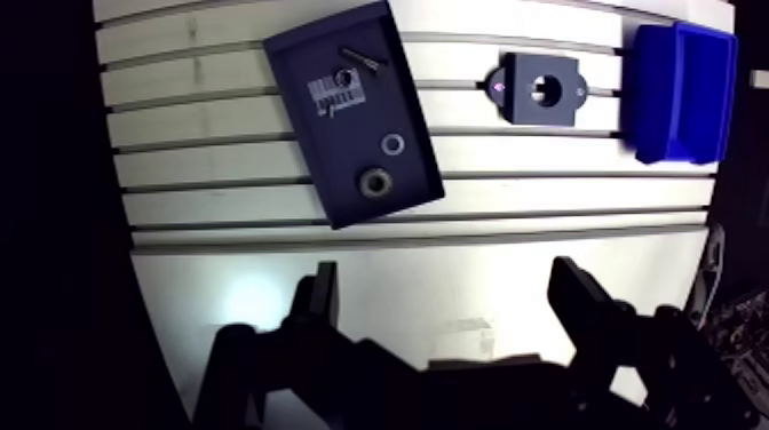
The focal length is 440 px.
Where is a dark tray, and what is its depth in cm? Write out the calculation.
Pixel: (354, 112)
Edge pixels: (297, 136), (417, 96)
Apparent size = √((417 − 297)² + (136 − 96)²) = 126 px
Real size ≈ 12.7 cm
Depth = focal length × real size ÷ apparent size = 440 × 12.7 ÷ 126 = 44.3 cm
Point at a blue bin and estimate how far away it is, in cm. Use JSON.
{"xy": [695, 105], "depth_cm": 42.2}
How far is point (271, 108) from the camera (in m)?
0.441
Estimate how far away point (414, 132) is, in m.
0.449
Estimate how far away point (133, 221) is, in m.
0.486
